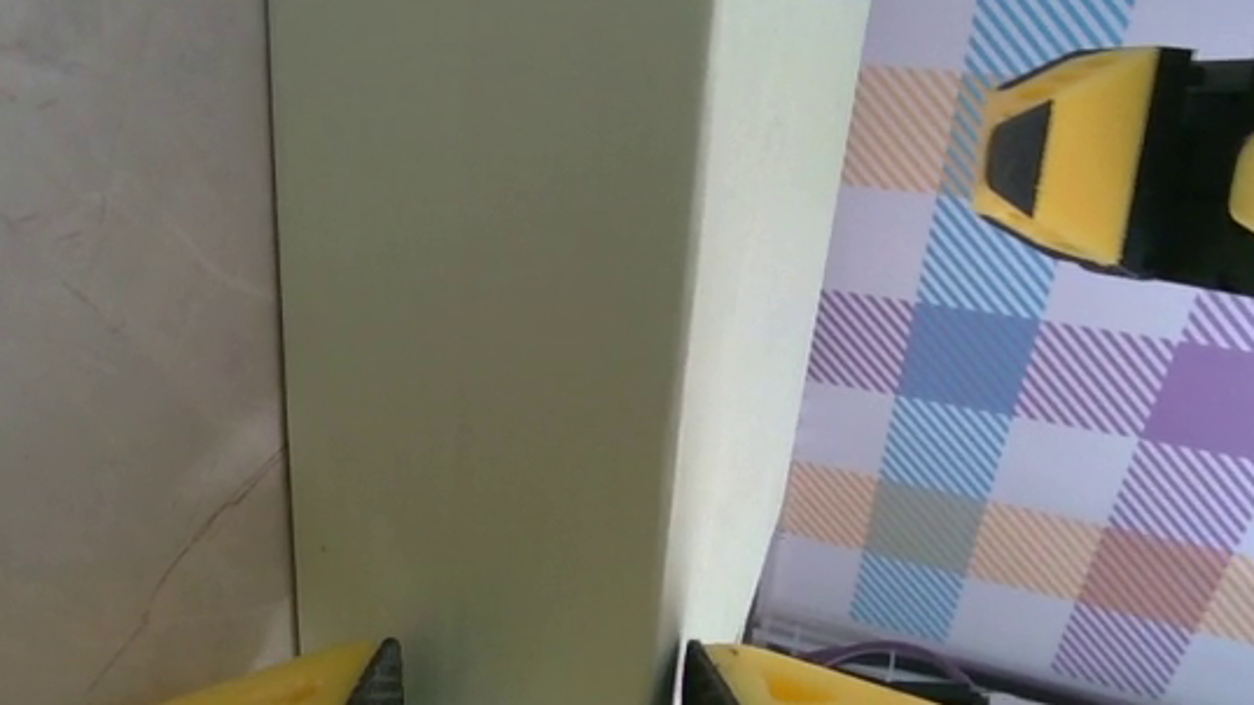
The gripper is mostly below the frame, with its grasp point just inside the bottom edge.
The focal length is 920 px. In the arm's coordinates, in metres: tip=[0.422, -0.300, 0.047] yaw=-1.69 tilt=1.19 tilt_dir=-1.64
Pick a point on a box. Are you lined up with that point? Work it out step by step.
Box: at (503, 248)
Spot straight below the gripper: (541, 690)
Offset right in the picture ≈ -0.002 m
Offset up in the picture ≈ 0.047 m
Picture right, in the arm's axes = (cos(yaw), sin(yaw)) = (cos(-1.69), sin(-1.69)) = (-0.119, -0.993)
Picture up, in the arm's axes = (-sin(yaw), cos(yaw)) = (0.993, -0.119)
Move = offset right × picture right + offset up × picture up = -0.002 × (-0.119, -0.993) + 0.047 × (0.993, -0.119) = (0.047, -0.004) m
New position = tip + move = (0.422, -0.300) + (0.047, -0.004) = (0.469, -0.304) m
Length of the move = √(0.047² + (-0.004)²) = 0.047 m
Lined up (within 0.02 m)? 0.047 ≥ 0.02, so no
